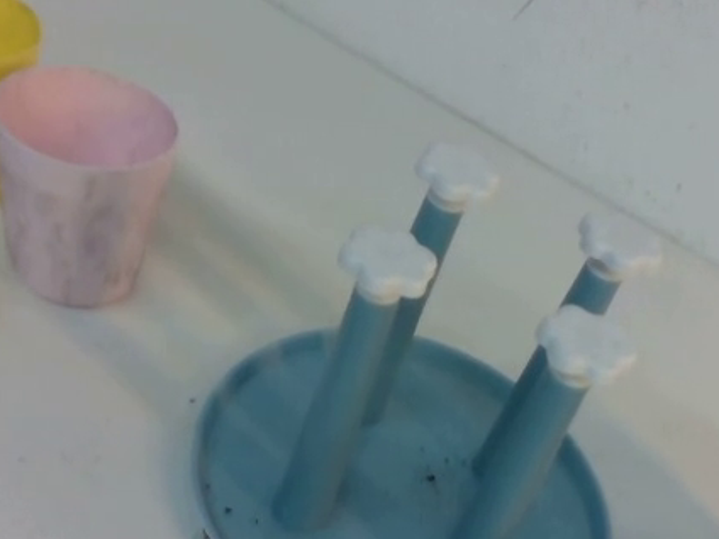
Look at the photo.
How much is the width of the white flower cap at pixel 390,266?

Probably around 2.9 cm.

How far back from the lens is the white flower cap at pixel 390,266?

That's 32.6 cm.

